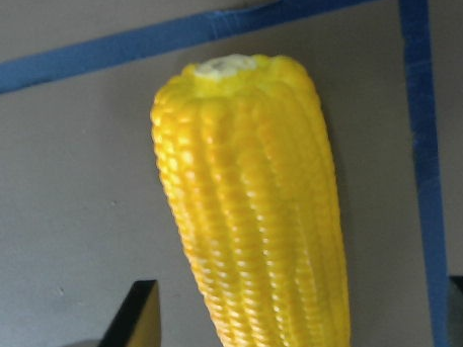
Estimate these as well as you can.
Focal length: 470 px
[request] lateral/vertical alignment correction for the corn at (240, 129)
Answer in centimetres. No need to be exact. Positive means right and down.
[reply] -2, -6
